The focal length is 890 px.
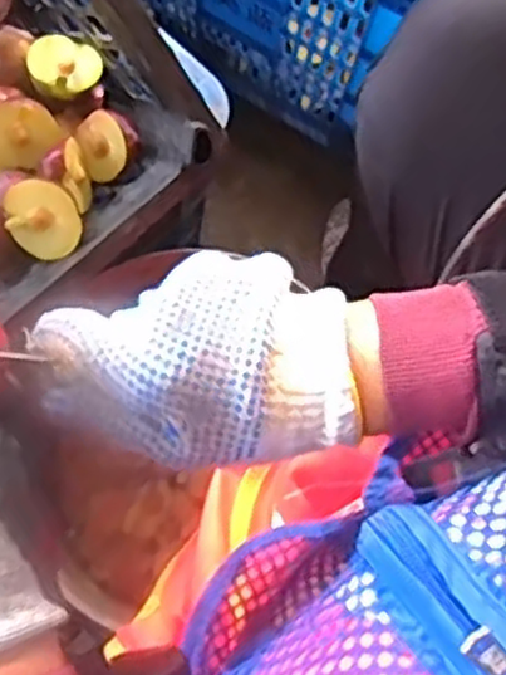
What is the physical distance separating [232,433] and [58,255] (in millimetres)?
241

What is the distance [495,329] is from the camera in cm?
36.5

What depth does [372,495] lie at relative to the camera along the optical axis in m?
0.454

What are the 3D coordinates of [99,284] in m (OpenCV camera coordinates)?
(-0.101, -0.035, 0.583)

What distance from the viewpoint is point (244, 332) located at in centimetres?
38.0

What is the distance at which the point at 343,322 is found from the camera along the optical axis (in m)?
0.391

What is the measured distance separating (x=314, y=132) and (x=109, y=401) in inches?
25.32

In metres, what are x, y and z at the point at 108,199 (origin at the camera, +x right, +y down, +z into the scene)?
(-0.095, -0.091, 0.577)

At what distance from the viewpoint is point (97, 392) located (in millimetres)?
371

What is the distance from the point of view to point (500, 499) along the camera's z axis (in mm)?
321

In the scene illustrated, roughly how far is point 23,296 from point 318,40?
16.28 inches

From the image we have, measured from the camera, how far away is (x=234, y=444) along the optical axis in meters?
0.371

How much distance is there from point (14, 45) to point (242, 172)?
310mm

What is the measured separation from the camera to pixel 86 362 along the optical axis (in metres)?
0.366

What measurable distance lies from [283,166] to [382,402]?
1.904 feet

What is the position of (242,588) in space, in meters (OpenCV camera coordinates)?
(-0.006, 0.116, 0.453)

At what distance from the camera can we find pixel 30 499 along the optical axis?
737 millimetres
